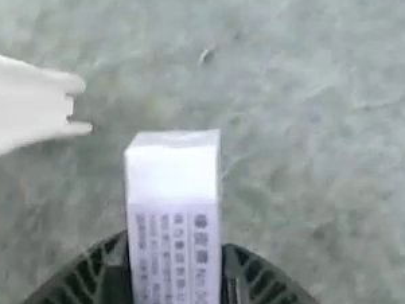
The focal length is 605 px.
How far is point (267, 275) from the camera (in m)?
0.12
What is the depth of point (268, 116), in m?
0.26
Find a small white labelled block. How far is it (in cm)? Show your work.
Location: (172, 205)
Edges: (133, 295), (219, 293)
Size in pixels = sqrt((219 - 133)^2 + (295 - 293)^2) = 86 px
Actual size ≈ 1.7 cm
Depth = focal length * actual size / size in pixels = 605 * 1.7 / 86 = 12.0 cm
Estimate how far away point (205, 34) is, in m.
0.28
